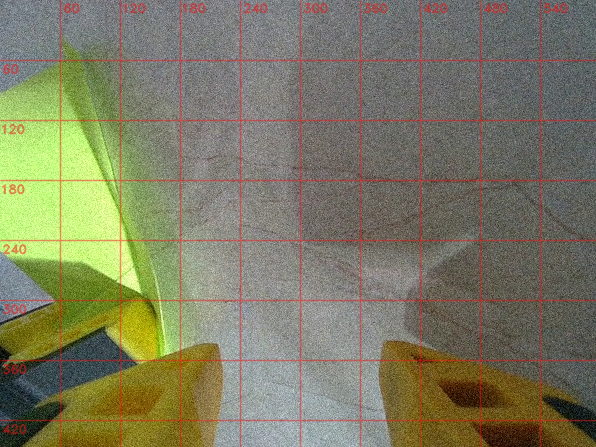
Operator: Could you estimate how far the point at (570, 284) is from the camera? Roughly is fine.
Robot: Roughly 71 mm
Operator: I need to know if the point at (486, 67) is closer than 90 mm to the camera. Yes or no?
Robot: Yes
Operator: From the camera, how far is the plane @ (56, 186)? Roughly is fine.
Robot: Roughly 173 mm
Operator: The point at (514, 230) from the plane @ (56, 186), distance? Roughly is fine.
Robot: Roughly 187 mm
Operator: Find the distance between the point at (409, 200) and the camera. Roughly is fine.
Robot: Roughly 85 mm
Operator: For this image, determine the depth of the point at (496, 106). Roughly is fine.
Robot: Roughly 68 mm
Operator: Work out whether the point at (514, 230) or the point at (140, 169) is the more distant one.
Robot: The point at (140, 169)
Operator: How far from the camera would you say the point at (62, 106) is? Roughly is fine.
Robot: Roughly 159 mm
